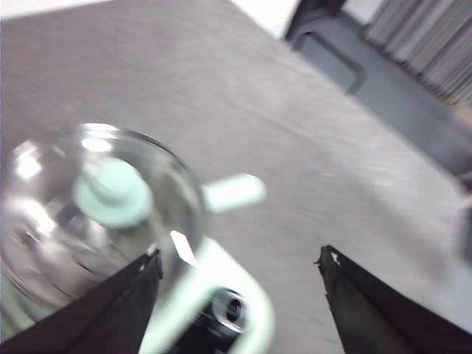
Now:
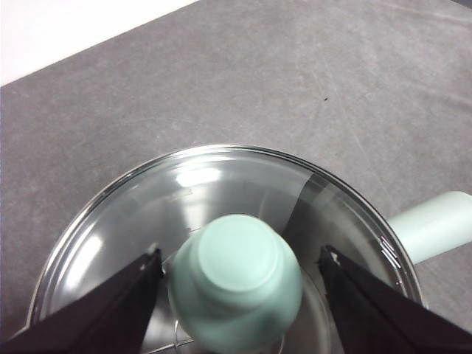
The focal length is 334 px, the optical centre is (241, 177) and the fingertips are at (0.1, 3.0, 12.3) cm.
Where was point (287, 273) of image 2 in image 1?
[140, 192]
